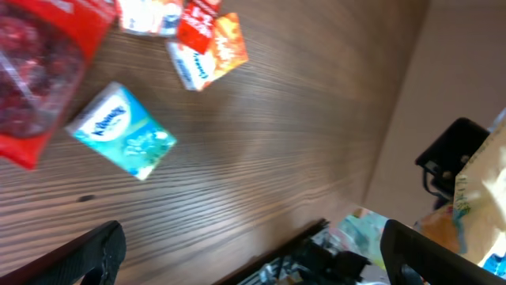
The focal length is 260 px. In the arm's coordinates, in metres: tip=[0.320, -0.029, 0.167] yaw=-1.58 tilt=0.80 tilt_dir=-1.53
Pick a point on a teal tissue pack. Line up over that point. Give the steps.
Teal tissue pack: pixel (122, 130)
Spot straight below the gripper: (106, 128)
Offset right in the image: about 0.011 m
Offset up in the image: about -0.005 m
Image right, in the arm's axes = (cos(yaw), sin(yaw)) = (cos(-1.58), sin(-1.58)) = (-0.009, -1.000)
Image up, in the arm's axes = (-sin(yaw), cos(yaw)) = (1.000, -0.009)
Move = offset right * image right + offset up * image up = 0.011 * (-0.009, -1.000) + (-0.005) * (1.000, -0.009) = (-0.005, -0.011) m
Goal = tip + move = (0.320, -0.029) + (-0.005, -0.011) = (0.315, -0.040) m
Length of the move = sqrt((-0.005)^2 + (-0.011)^2) = 0.012 m
Lined up before moving (within 0.02 m)? 0.012 < 0.02, so yes
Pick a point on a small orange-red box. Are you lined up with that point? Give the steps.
Small orange-red box: pixel (210, 47)
Spot straight below the gripper: (106, 128)
Offset right in the image: about 0.101 m
Offset up in the image: about 0.053 m
Image right, in the arm's axes = (cos(yaw), sin(yaw)) = (cos(-1.58), sin(-1.58)) = (-0.009, -1.000)
Image up, in the arm's axes = (-sin(yaw), cos(yaw)) = (1.000, -0.009)
Move = offset right * image right + offset up * image up = 0.101 * (-0.009, -1.000) + 0.053 * (1.000, -0.009) = (0.052, -0.101) m
Goal = tip + move = (0.320, -0.029) + (0.052, -0.101) = (0.372, -0.130) m
Length of the move = sqrt(0.052^2 + (-0.101)^2) = 0.114 m
Lined up (within 0.02 m)? 0.114 >= 0.02, so no
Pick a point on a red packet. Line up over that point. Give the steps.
Red packet: pixel (32, 71)
Spot straight below the gripper: (106, 128)
Offset right in the image: about -0.034 m
Offset up in the image: about 0.048 m
Image right, in the arm's axes = (cos(yaw), sin(yaw)) = (cos(-1.58), sin(-1.58)) = (-0.009, -1.000)
Image up, in the arm's axes = (-sin(yaw), cos(yaw)) = (1.000, -0.009)
Move = offset right * image right + offset up * image up = -0.034 * (-0.009, -1.000) + 0.048 * (1.000, -0.009) = (0.048, 0.034) m
Goal = tip + move = (0.320, -0.029) + (0.048, 0.034) = (0.368, 0.005) m
Length of the move = sqrt(0.048^2 + 0.034^2) = 0.059 m
Lined up before moving (within 0.02 m)? 0.059 >= 0.02, so no
